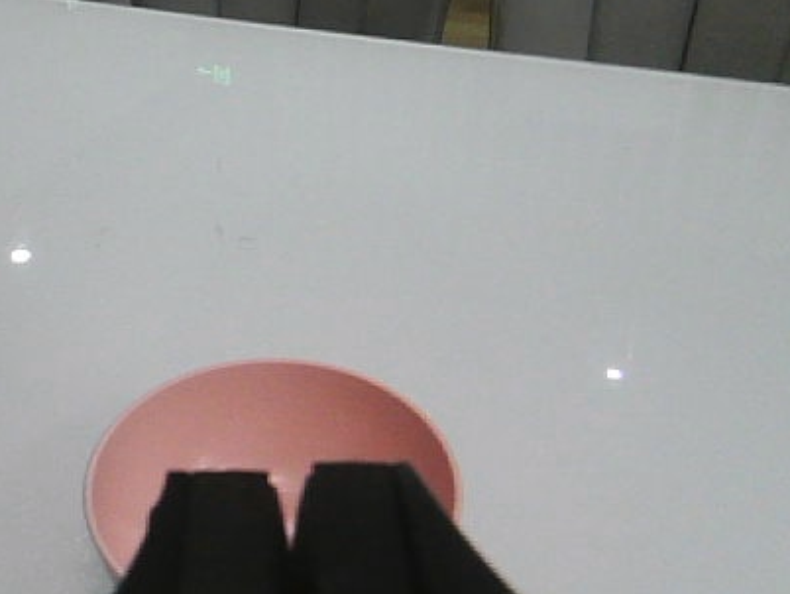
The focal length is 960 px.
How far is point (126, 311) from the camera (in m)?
0.538
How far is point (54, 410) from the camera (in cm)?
46.8
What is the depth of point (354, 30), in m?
1.372
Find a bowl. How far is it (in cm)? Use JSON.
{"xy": [276, 417], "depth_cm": 41.2}
